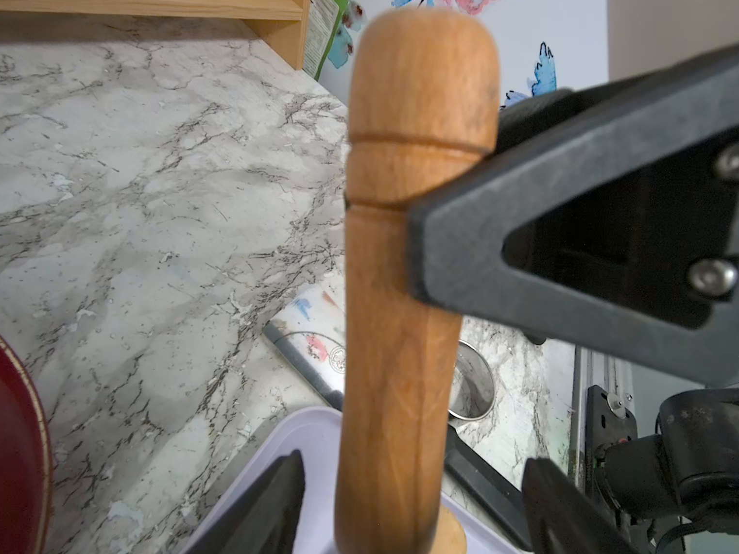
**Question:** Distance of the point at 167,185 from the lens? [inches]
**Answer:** Looks like 12.4 in.

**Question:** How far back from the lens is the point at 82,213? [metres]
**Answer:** Roughly 0.273 m from the viewpoint.

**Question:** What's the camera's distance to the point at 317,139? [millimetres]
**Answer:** I'd say 439 mm.

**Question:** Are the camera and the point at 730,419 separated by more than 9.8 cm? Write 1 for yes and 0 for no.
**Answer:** 1

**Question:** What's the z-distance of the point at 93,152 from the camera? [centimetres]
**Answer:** The point at 93,152 sits about 30.6 cm away.

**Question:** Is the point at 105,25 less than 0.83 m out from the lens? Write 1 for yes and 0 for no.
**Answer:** 1

